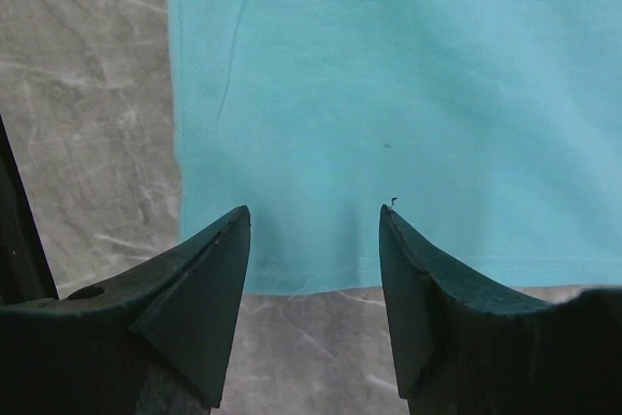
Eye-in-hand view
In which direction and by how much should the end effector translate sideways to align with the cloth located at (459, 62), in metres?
Something like 0.059 m to the right.

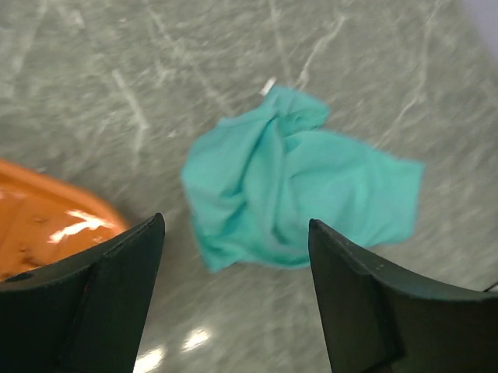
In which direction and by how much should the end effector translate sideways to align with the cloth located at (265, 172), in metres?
Something like 0.025 m to the right.

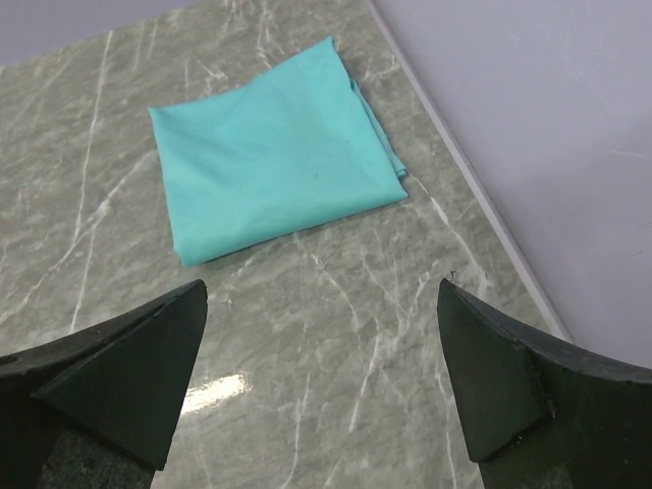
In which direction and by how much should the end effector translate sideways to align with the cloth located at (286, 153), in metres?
Something like 0.042 m to the left.

